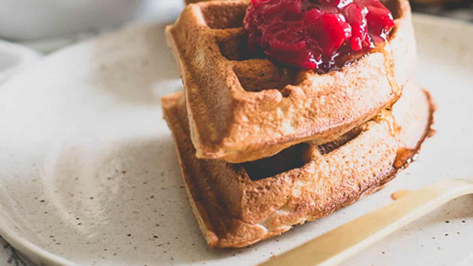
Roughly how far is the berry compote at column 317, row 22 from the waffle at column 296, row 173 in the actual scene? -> 1.9 in.
